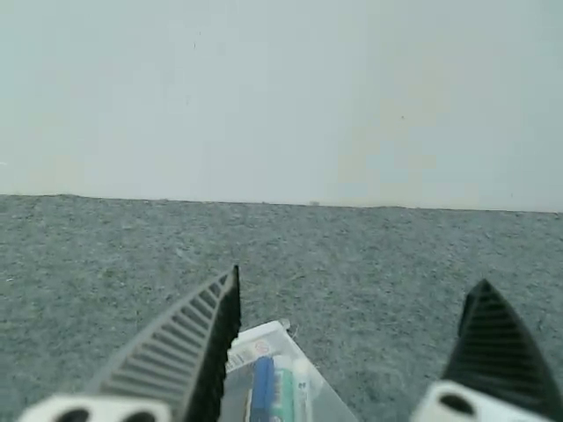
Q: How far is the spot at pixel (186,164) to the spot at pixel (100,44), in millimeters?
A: 147 millimeters
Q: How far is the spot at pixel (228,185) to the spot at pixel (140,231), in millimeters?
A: 143 millimeters
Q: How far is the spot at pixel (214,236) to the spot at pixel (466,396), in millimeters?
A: 322 millimeters
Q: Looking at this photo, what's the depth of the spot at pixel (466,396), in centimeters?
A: 7.0 centimeters
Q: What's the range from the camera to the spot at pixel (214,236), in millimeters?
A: 377 millimeters
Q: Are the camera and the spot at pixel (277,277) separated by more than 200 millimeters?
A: yep
